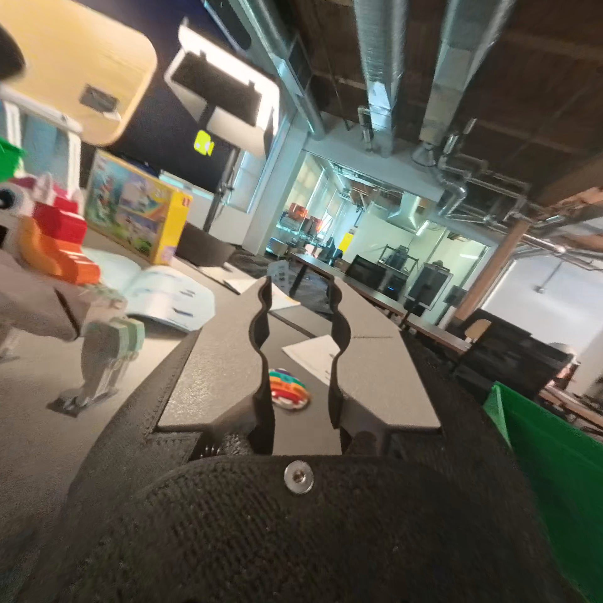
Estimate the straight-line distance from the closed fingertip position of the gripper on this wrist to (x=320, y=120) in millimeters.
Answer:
5512

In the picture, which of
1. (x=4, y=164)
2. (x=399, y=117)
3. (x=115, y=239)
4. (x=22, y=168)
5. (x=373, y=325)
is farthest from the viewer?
(x=399, y=117)

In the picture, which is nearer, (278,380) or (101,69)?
(278,380)

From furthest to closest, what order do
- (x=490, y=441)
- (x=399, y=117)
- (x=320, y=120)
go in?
(x=320, y=120) > (x=399, y=117) > (x=490, y=441)

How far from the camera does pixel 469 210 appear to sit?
4775mm

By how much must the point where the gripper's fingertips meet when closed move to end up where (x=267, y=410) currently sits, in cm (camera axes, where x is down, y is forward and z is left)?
(12.3, 10.0, 3.4)

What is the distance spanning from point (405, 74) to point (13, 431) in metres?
4.527

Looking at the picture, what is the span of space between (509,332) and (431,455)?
2.006 meters

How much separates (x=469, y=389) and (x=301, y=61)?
4187 millimetres

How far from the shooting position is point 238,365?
0.262 feet

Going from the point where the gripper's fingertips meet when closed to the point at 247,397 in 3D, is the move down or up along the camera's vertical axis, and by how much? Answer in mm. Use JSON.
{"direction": "down", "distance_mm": 40}

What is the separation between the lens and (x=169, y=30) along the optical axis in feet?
4.593

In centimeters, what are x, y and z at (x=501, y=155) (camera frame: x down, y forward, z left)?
(-214.3, 372.4, -294.2)

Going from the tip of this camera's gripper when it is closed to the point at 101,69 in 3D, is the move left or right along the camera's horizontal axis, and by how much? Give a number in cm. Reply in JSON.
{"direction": "left", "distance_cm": 39.2}

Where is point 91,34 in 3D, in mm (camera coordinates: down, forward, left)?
(-526, 498, 413)

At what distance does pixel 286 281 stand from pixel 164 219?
6.956 feet

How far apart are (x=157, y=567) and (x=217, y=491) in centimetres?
1.2

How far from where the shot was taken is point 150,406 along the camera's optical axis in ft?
0.223

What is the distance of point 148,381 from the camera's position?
0.245 feet

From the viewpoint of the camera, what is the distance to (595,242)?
433.0cm

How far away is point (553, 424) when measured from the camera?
0.328 meters

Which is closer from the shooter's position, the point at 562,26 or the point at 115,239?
the point at 115,239

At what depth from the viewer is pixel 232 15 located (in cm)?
152.8

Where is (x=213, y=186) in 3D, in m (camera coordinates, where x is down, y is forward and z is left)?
(-0.998, 2.201, 0.766)

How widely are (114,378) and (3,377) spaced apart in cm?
9.7

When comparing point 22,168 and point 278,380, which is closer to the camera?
point 278,380

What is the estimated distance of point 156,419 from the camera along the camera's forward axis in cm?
6.5
